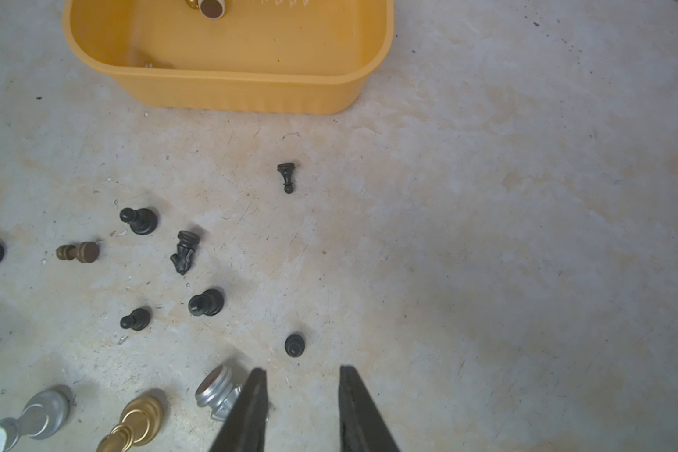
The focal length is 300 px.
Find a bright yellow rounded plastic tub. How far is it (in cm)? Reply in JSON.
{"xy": [296, 45], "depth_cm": 28.7}
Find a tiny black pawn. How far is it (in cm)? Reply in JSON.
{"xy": [205, 304], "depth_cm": 20.6}
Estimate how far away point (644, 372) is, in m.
0.23
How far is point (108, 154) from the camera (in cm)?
26.0
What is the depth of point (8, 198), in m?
0.25
